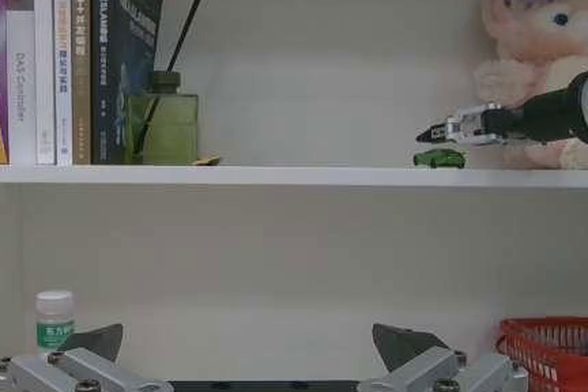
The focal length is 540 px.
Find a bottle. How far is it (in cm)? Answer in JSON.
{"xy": [53, 305], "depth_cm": 58.2}
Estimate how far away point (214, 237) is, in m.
0.80
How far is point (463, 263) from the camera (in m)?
0.83
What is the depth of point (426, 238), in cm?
82.0
